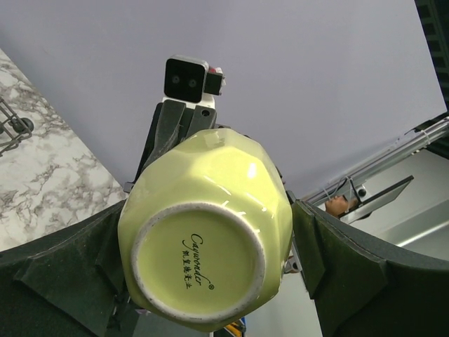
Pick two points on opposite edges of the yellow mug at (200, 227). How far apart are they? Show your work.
Real size: about 7.3 cm
Edges: (162, 156), (247, 313)
Size in the image = sqrt((247 - 162)^2 + (313 - 156)^2) = 179 px
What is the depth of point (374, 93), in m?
0.772
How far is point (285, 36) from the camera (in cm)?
71.5
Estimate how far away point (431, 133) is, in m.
0.810
